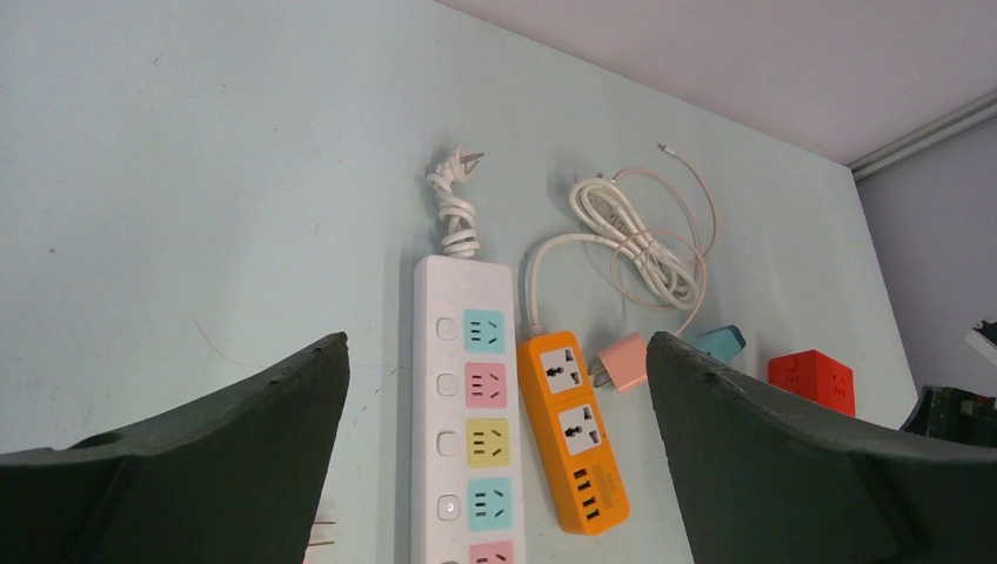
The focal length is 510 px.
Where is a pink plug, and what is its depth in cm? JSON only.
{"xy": [621, 370], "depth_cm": 44.8}
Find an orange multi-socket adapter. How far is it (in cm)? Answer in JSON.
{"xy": [555, 387], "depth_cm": 41.0}
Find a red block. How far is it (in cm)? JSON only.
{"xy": [808, 373], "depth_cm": 53.1}
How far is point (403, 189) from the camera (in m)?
0.443
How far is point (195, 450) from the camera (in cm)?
7.6
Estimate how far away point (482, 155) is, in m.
0.458
